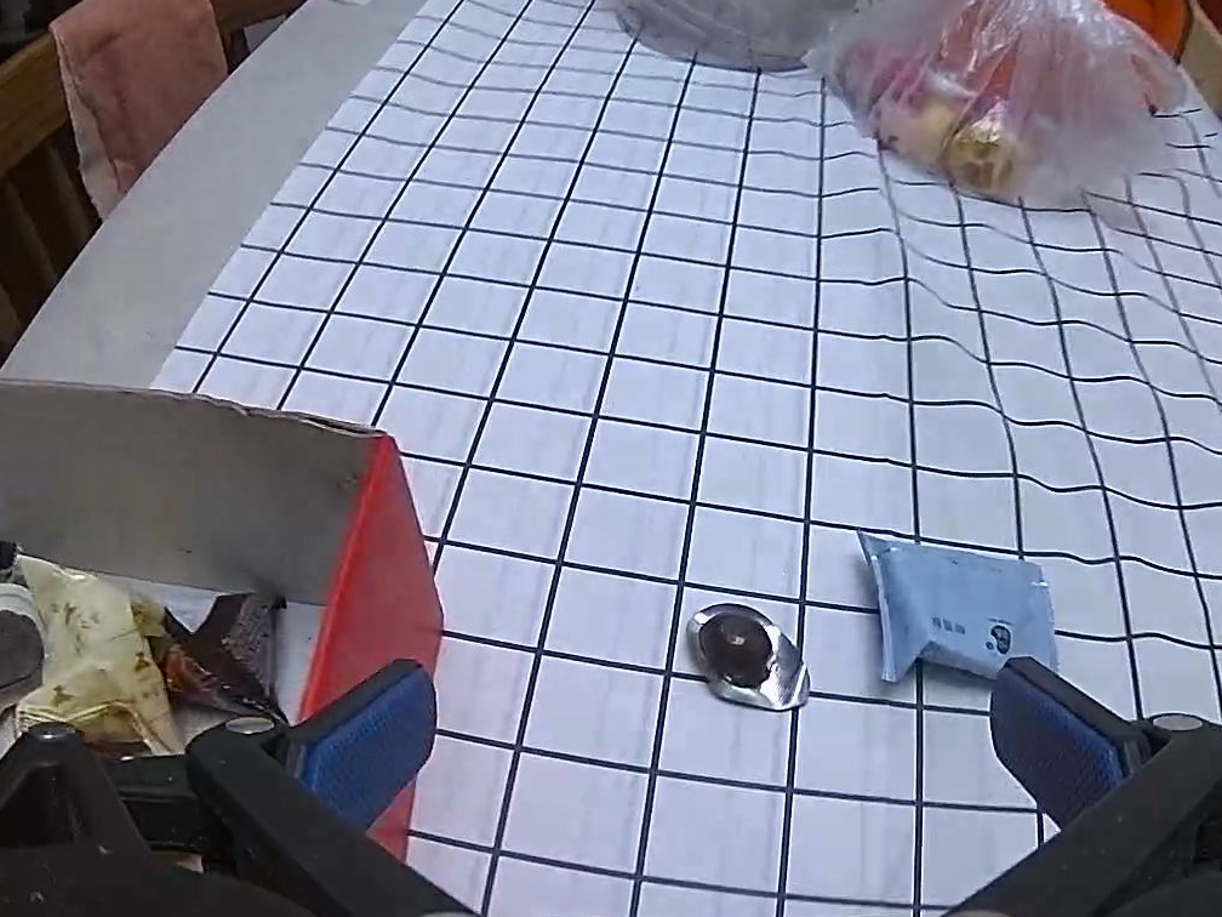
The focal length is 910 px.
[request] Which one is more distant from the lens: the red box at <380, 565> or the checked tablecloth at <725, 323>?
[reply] checked tablecloth
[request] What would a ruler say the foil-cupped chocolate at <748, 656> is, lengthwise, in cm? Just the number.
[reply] 5
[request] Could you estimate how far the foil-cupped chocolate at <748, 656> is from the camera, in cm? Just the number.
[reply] 32
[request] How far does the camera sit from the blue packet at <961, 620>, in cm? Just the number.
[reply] 32
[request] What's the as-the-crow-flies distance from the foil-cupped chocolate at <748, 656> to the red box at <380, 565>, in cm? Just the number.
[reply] 14
